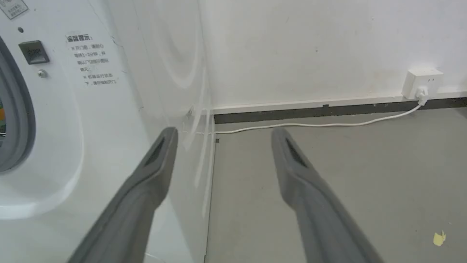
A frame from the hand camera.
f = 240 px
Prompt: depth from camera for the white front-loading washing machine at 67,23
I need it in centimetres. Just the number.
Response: 19.1

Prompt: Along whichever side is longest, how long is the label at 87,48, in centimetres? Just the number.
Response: 4.7

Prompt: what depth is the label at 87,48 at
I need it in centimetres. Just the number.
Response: 20.3

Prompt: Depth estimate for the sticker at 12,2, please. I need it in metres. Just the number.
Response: 0.203

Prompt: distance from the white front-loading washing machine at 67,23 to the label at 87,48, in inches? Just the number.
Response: 0.9

